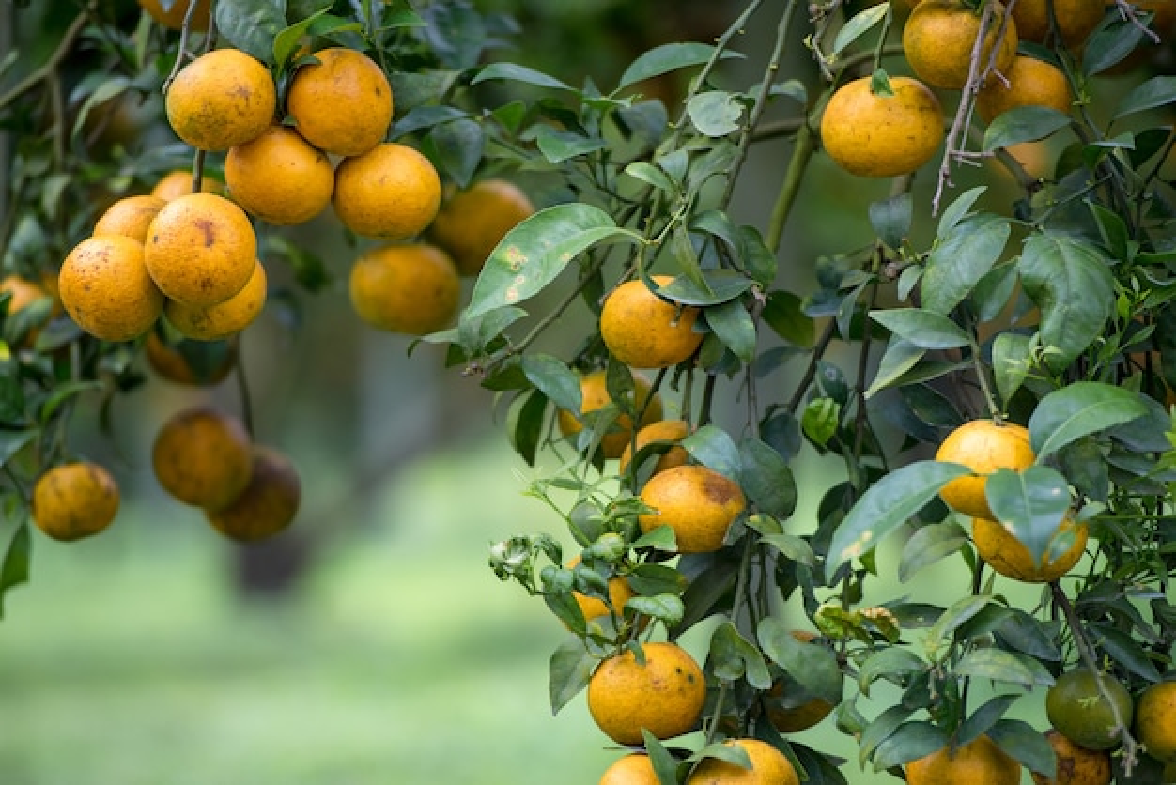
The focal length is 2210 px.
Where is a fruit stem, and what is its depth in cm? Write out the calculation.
Position in the image: (1098, 673)
Edges: (1054, 581), (1135, 763)
Apparent size = √((1135 − 1054)² + (763 − 581)²) = 199 px
Physical size ≈ 9.5 cm
Depth = focal length × physical size ÷ apparent size = 2210 × 9.5 ÷ 199 = 105.5 cm
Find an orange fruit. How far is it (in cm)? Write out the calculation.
Position in the image: (882, 126)
Edges: (821, 134), (942, 121)
Apparent size = √((942 − 821)² + (134 − 121)²) = 122 px
Physical size ≈ 6.4 cm
Depth = focal length × physical size ÷ apparent size = 2210 × 6.4 ÷ 122 = 115.9 cm
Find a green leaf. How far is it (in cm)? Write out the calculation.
Position in the image: (538, 254)
Edges: (459, 325), (603, 211)
Apparent size = √((603 − 459)² + (325 − 211)²) = 184 px
Physical size ≈ 9.2 cm
Depth = focal length × physical size ÷ apparent size = 2210 × 9.2 ÷ 184 = 110.5 cm
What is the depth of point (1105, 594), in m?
1.089
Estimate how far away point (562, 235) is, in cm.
111.5
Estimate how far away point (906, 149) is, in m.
1.158
